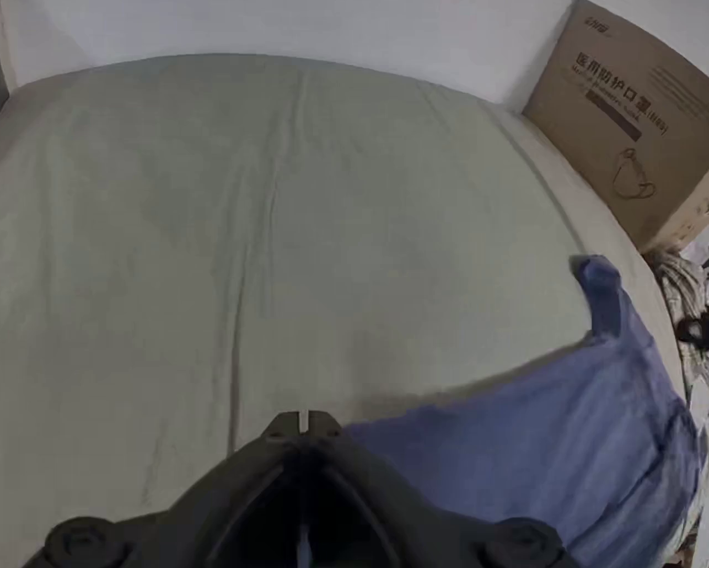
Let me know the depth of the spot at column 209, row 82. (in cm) 42.7
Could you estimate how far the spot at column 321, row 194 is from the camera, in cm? 31.7
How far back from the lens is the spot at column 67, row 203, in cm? 21.8
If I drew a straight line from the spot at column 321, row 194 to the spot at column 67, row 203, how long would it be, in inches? 10.7
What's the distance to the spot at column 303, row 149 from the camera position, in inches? 14.1
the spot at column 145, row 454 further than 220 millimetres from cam nope
